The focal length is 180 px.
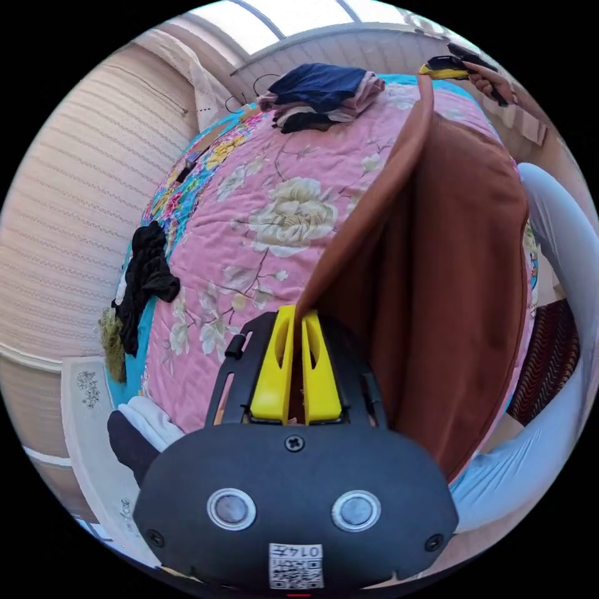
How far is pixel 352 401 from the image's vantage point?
6.4 centimetres

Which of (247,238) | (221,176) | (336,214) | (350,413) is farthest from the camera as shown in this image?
(221,176)

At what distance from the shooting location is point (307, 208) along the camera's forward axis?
10.69 inches

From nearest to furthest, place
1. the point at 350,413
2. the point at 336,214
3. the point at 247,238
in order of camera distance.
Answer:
the point at 350,413, the point at 336,214, the point at 247,238

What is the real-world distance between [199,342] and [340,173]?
41.8 centimetres

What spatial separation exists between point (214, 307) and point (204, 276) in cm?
8.7

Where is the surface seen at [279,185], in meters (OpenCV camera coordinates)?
(-0.043, -0.247, 0.309)

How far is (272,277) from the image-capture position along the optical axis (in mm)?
277

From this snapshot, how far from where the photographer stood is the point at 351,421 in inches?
2.24

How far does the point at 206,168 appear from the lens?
51.5cm

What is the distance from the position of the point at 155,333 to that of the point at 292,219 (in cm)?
49.1

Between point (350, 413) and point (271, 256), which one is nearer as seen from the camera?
point (350, 413)

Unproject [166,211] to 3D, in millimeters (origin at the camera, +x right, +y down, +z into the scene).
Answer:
(-634, -444, 602)

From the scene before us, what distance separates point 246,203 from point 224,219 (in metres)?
0.06

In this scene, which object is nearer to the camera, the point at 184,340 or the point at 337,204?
the point at 337,204

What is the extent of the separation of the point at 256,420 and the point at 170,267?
1.773 feet

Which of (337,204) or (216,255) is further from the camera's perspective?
(216,255)

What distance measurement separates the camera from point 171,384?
33.0cm

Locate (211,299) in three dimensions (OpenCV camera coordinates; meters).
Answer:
(-0.177, -0.012, 0.322)

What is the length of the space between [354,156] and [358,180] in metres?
0.07

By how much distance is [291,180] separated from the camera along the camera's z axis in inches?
11.76

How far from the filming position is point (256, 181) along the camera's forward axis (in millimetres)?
344

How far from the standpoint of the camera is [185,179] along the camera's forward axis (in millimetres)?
594
